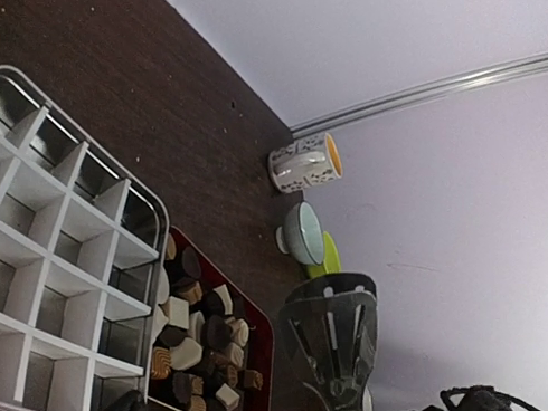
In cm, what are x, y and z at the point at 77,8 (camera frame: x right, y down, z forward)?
(-20.8, -20.6, 32.3)

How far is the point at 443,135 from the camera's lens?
0.817m

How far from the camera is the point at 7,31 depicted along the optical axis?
0.239 meters

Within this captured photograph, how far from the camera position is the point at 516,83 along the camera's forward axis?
2.520 feet

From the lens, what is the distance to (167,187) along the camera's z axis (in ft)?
1.331

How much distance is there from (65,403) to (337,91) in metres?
0.800

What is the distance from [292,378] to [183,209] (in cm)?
31.8

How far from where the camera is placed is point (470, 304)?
691mm

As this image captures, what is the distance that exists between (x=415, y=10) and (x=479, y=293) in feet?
1.919

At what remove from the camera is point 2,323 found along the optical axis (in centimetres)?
15.2

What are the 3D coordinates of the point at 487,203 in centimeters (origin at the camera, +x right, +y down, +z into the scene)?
(46.4, -0.8, 73.2)

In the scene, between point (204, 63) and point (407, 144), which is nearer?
point (204, 63)

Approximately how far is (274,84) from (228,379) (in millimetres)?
605

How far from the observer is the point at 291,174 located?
672 mm

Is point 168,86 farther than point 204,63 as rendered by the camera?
No

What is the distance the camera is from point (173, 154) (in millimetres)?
434

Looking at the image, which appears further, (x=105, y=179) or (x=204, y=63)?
(x=204, y=63)

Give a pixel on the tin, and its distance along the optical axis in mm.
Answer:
(37, 268), 189 mm

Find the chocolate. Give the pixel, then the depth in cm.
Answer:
(199, 335), 34.9 cm
